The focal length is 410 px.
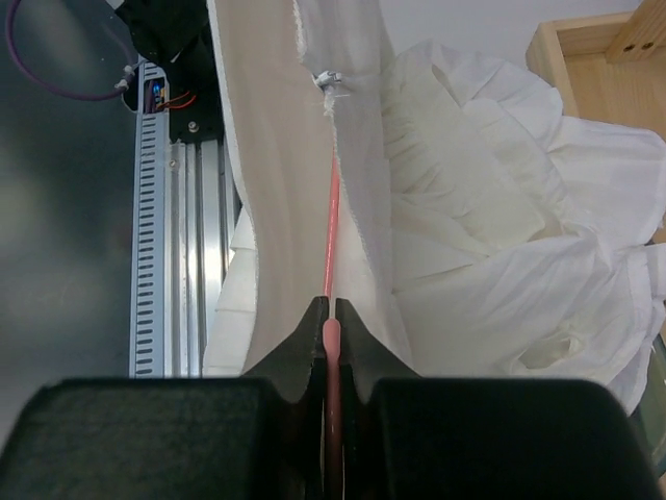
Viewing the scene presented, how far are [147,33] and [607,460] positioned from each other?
0.514 metres

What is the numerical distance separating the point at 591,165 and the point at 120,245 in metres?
0.498

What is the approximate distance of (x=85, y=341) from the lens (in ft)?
1.524

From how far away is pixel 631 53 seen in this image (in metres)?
0.493

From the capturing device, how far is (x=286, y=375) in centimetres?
8.0

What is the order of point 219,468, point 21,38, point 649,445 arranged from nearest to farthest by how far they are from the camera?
point 219,468
point 649,445
point 21,38

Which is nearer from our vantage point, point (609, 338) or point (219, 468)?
point (219, 468)

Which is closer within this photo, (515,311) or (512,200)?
(515,311)

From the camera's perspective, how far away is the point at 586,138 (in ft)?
1.004

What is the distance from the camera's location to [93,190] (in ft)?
1.708

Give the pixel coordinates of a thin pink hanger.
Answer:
[332, 228]

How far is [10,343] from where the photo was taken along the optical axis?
47.1cm

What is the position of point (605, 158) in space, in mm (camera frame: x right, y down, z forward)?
(202, -72, 303)

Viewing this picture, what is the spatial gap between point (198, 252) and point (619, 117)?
531mm

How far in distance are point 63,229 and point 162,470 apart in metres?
0.584

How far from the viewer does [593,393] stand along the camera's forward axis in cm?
3.4

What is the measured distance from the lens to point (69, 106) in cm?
56.2

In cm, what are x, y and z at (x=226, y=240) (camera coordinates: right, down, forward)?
(-13.2, -1.7, 48.6)
